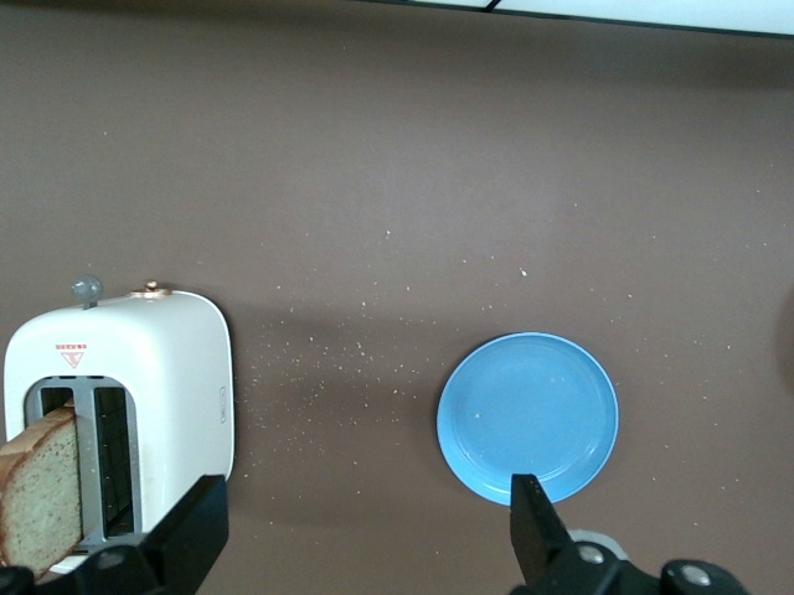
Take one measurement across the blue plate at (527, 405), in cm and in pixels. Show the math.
Physical size ≈ 19.8 cm
Edge pixels: (437, 422), (617, 413)
Apparent size = √((617 − 437)² + (422 − 413)²) = 180 px
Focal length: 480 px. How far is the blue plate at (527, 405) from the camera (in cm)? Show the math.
Depth = focal length × physical size / apparent size = 480 × 19.8 / 180 = 52.8 cm
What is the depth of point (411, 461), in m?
0.551
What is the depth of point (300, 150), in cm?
51.2
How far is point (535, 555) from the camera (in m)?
0.121
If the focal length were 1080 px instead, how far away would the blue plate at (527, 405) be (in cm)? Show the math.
Depth = focal length × physical size / apparent size = 1080 × 19.8 / 180 = 118.8 cm
